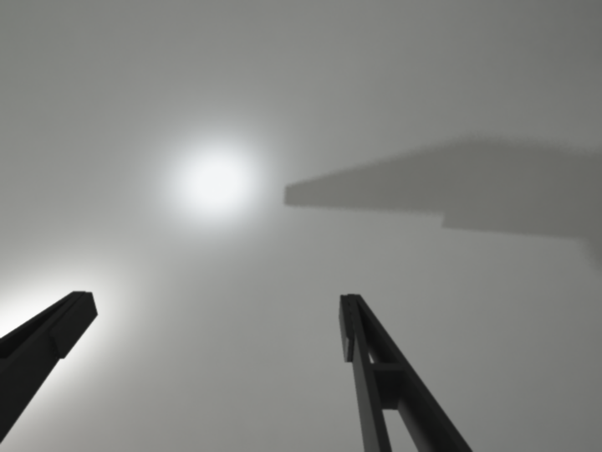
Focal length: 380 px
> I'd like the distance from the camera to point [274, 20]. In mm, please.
128
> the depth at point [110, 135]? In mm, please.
157
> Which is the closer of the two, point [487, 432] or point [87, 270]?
point [487, 432]
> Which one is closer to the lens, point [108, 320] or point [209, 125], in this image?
point [209, 125]
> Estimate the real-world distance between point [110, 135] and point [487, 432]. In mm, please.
194
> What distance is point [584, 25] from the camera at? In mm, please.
108
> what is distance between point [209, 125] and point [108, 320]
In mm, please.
112
